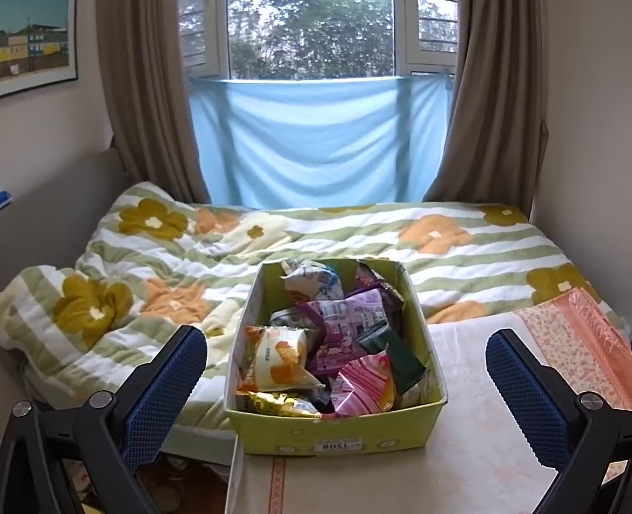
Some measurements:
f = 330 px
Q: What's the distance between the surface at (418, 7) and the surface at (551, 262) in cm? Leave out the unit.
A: 133.3
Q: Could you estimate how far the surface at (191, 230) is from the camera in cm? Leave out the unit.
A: 127.7
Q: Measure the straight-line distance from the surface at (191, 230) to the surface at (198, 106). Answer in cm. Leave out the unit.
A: 68.2
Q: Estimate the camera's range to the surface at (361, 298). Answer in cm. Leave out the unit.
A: 44.9
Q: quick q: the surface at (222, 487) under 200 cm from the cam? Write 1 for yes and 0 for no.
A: 1
